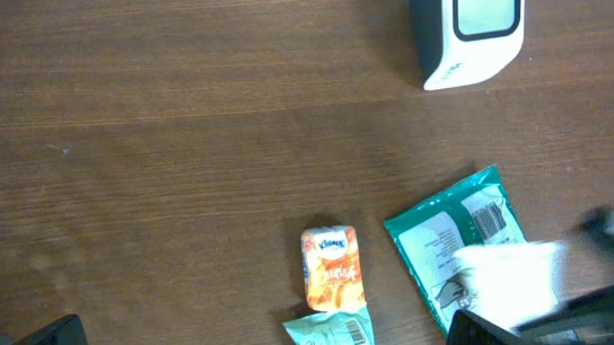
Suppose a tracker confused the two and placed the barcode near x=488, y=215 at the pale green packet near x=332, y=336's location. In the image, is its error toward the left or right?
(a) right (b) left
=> b
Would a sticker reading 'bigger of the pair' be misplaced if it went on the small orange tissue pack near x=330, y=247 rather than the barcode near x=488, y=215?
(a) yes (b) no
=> b
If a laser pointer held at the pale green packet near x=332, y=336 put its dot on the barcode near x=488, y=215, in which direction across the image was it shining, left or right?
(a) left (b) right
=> b
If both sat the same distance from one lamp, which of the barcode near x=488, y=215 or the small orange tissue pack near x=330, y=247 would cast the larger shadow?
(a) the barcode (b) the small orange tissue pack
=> b
